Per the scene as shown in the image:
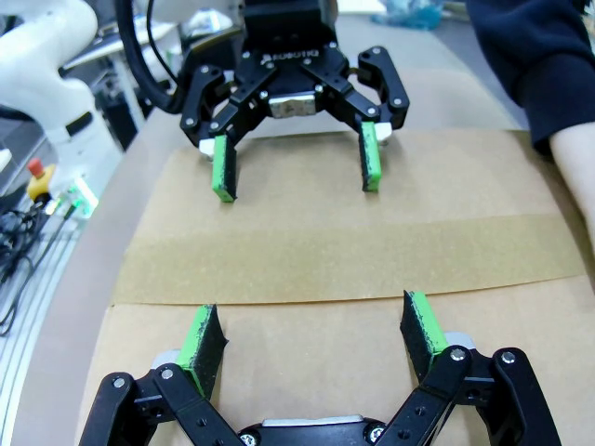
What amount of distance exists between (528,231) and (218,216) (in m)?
0.192

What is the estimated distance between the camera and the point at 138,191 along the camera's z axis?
1.312ft

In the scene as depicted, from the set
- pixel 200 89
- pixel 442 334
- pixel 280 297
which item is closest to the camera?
pixel 442 334

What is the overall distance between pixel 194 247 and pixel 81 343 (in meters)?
0.194

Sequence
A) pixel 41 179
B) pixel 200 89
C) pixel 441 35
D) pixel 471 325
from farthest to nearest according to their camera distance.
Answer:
pixel 441 35 → pixel 41 179 → pixel 200 89 → pixel 471 325

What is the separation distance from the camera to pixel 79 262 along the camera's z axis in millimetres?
330

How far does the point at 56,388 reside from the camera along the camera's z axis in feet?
0.765

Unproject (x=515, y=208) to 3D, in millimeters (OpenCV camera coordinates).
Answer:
(140, -14, 186)

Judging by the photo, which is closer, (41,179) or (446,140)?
(446,140)

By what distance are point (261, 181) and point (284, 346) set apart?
0.117m

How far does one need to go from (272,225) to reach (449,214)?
106mm

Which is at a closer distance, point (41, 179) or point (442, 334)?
point (442, 334)

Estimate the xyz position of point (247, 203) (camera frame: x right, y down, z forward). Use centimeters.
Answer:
(-3.2, -1.6, 21.0)

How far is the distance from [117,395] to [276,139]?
0.213 m

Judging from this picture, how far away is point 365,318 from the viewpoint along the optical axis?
15.0cm

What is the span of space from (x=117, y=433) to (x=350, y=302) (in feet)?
0.380

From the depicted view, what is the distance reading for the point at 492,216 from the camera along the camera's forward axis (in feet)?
0.603

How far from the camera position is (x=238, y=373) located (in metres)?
0.135

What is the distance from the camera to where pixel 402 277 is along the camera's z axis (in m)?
0.163

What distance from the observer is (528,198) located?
19.1 centimetres

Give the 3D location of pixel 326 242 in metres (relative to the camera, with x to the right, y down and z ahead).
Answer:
(0.015, 0.007, 0.182)

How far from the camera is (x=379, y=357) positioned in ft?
0.438

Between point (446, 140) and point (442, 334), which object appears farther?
point (446, 140)
